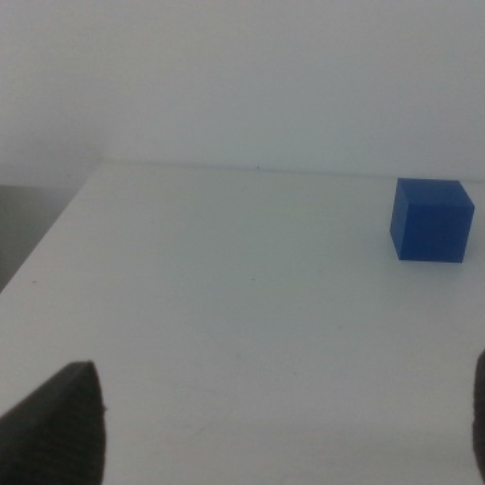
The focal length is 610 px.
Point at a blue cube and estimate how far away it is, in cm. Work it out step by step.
Position in the image: (431, 214)
Opposite edges: (430, 260), (434, 180)
Apparent span = √((434 - 430)² + (260 - 180)²) = 80 px
True span ≈ 6.6 cm
Distance = focal length · true span / apparent span = 610 · 6.6 / 80 = 50.3 cm
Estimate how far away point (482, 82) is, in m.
0.585
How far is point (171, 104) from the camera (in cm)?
61.7
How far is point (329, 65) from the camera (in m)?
0.586
